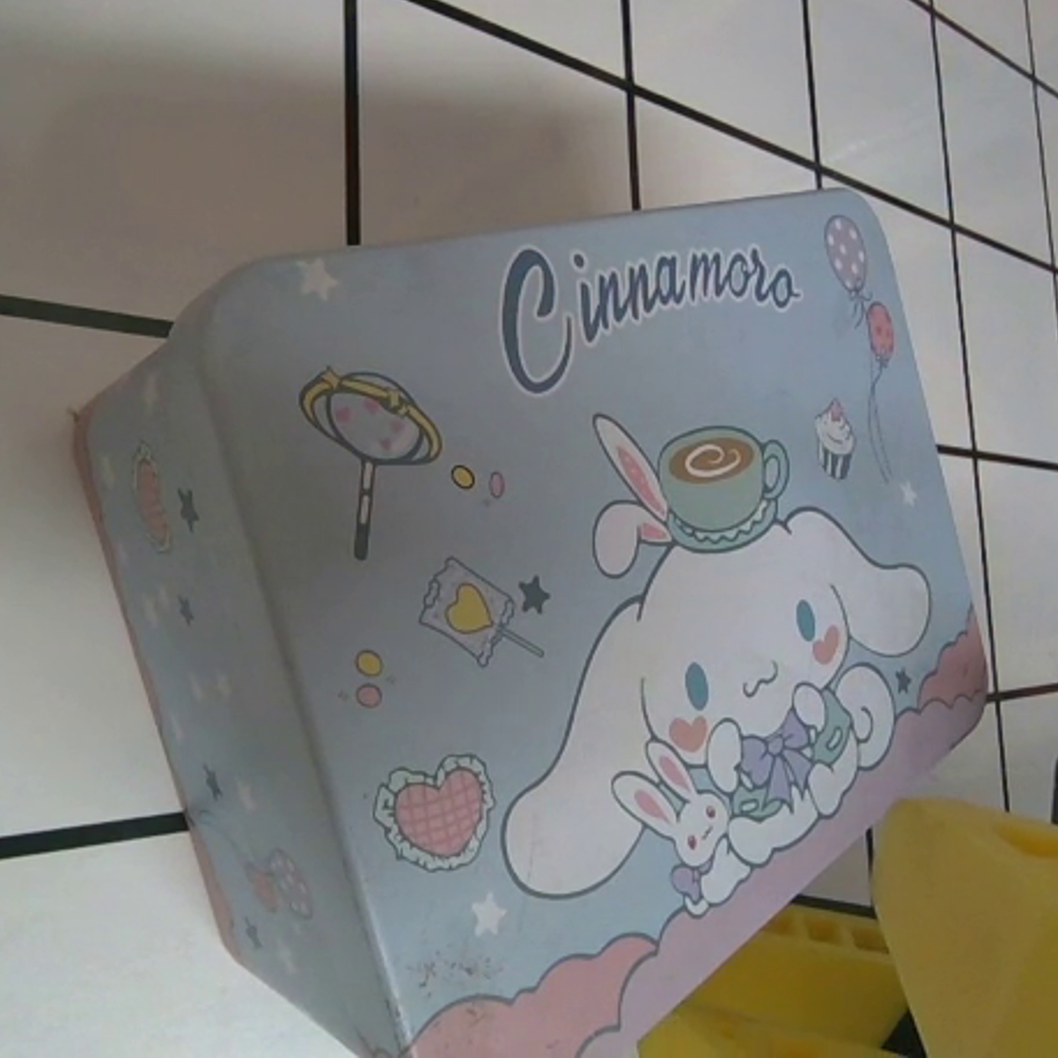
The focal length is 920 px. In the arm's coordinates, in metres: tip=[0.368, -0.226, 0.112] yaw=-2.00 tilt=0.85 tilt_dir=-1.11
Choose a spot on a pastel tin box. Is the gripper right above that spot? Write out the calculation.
Pastel tin box: pixel (533, 549)
Spot straight below the gripper: (283, 802)
Offset right in the image ≈ 0.038 m
Offset up in the image ≈ 0.035 m
Image right, in the arm's axes = (cos(yaw), sin(yaw)) = (cos(-2.00), sin(-2.00)) = (-0.416, -0.909)
Image up, in the arm's axes = (-sin(yaw), cos(yaw)) = (0.909, -0.416)
Move = offset right × image right + offset up × image up = 0.038 × (-0.416, -0.909) + 0.035 × (0.909, -0.416) = (0.016, -0.049) m
New position = tip + move = (0.368, -0.226) + (0.016, -0.049) = (0.384, -0.275) m
Length of the move = √(0.016² + (-0.049)²) = 0.052 m
Lined up (within 0.02 m)? 0.052 ≥ 0.02, so no
